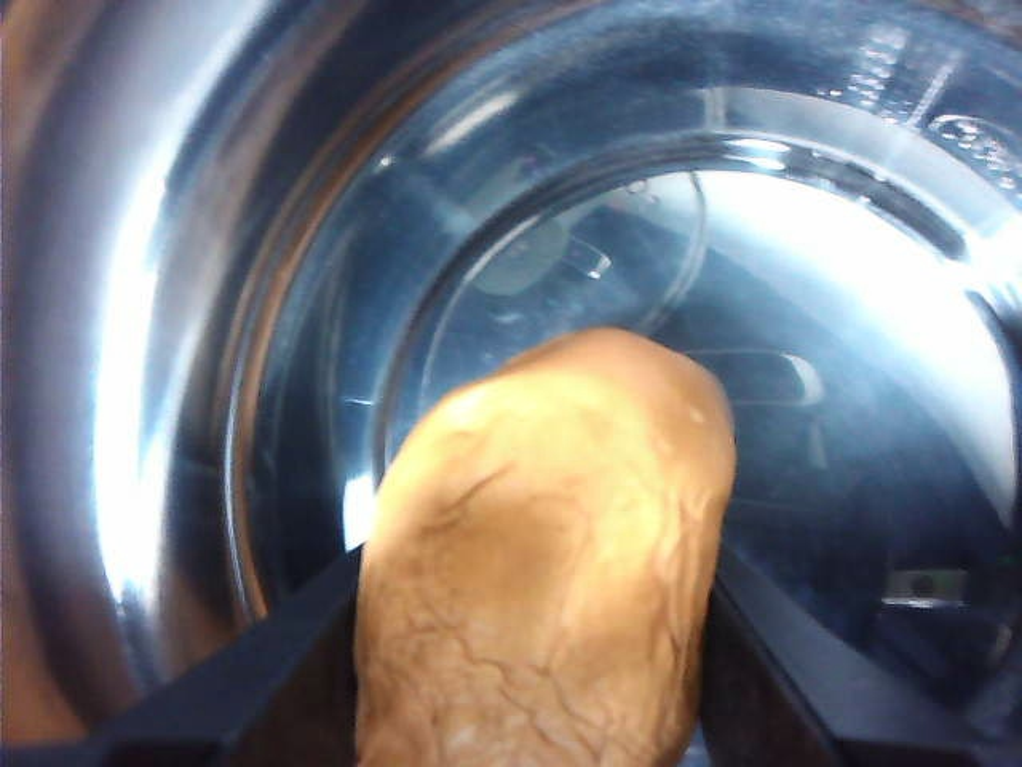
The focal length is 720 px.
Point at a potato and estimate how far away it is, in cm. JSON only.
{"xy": [543, 528], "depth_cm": 9.1}
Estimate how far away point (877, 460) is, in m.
0.153
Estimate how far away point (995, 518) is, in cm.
13.8
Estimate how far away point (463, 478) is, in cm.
9.6
